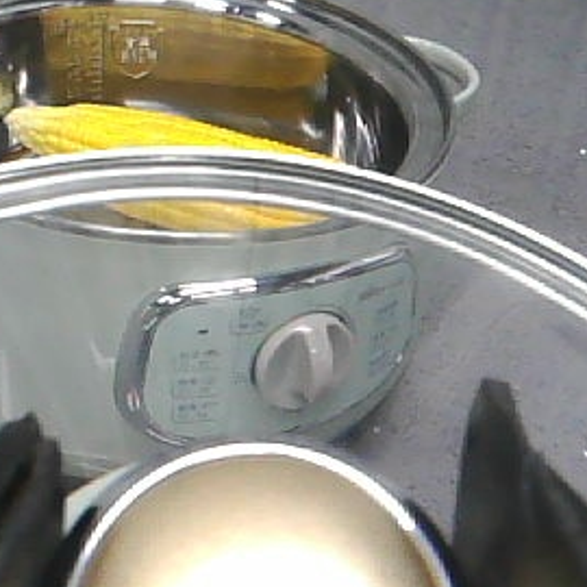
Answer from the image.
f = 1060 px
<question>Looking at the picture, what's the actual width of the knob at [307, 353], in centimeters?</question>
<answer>roughly 4 cm</answer>
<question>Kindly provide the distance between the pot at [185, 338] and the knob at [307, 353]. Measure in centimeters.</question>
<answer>~4 cm</answer>
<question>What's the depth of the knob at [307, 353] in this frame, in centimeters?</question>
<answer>It's 37 cm away.</answer>
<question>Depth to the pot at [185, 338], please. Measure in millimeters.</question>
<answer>The camera is 356 mm from the pot at [185, 338].</answer>
